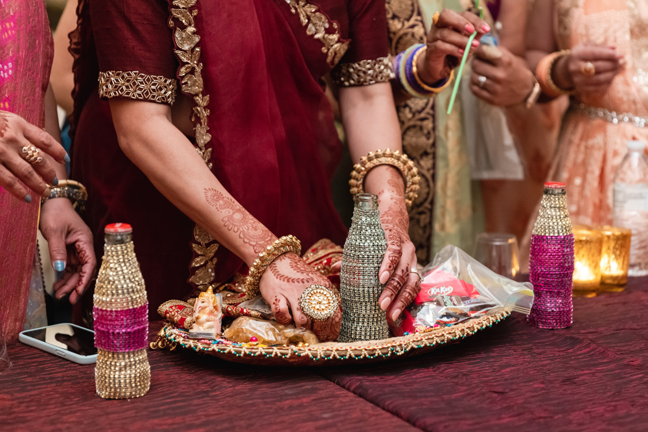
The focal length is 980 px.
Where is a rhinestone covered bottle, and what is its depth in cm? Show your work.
Pixel: (121, 319)
Edge pixels: (118, 223), (122, 398)
Size in pixels = sqrt((122 - 118)^2 + (398 - 223)^2) = 175 px
Actual size: about 19.0 cm
Distance from the camera = focal length * actual size / size in pixels = 980 * 19.0 / 175 = 106.4 cm
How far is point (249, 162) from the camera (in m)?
1.356
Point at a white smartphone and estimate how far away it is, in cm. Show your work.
Pixel: (63, 342)
Edge pixels: (20, 333), (96, 349)
Size in pixels = sqrt((96 - 20)^2 + (349 - 333)^2) = 78 px
Actual size: about 9.7 cm
Distance from the camera = focal length * actual size / size in pixels = 980 * 9.7 / 78 = 121.9 cm
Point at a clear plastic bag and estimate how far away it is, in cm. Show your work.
Pixel: (461, 292)
Edge pixels: (404, 311), (531, 284)
Size in pixels = sqrt((531 - 404)^2 + (311 - 284)^2) = 130 px
Actual size: about 17.0 cm
Distance from the camera = focal length * actual size / size in pixels = 980 * 17.0 / 130 = 128.2 cm
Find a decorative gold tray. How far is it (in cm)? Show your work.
Pixel: (330, 347)
Edge pixels: (153, 347), (509, 313)
Size in pixels = sqrt((509 - 153)^2 + (347 - 313)^2) = 358 px
Actual size: about 41.4 cm
Distance from the camera = focal length * actual size / size in pixels = 980 * 41.4 / 358 = 113.3 cm
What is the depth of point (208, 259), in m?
1.381
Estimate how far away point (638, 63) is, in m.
1.898
